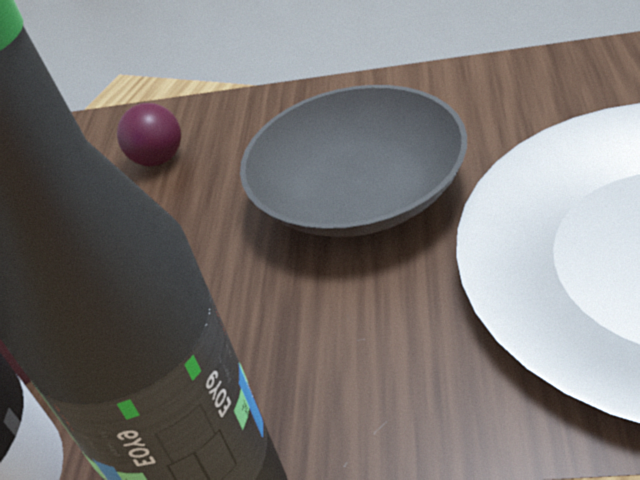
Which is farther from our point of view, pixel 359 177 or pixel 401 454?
pixel 359 177

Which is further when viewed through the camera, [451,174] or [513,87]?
[513,87]

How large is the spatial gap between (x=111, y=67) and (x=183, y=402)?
222.4cm

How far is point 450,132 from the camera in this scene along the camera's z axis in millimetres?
435

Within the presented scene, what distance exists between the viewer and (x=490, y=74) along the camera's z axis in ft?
1.675

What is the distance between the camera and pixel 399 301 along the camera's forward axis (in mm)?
385

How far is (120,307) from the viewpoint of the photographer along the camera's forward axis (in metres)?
0.208

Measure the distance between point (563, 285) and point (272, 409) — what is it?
146 mm

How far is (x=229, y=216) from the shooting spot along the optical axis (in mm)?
457

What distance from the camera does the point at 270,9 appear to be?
2.389 metres

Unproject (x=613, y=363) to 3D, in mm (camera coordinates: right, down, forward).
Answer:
(120, 51, 323)

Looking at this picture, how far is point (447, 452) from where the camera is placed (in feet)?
1.052

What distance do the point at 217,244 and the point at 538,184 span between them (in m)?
0.176

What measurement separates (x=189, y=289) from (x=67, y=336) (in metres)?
0.037

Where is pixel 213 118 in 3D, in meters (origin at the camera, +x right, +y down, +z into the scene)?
(-0.072, -0.082, 0.536)

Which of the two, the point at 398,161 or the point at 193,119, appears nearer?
the point at 398,161

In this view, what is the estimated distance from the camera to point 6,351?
0.375 m
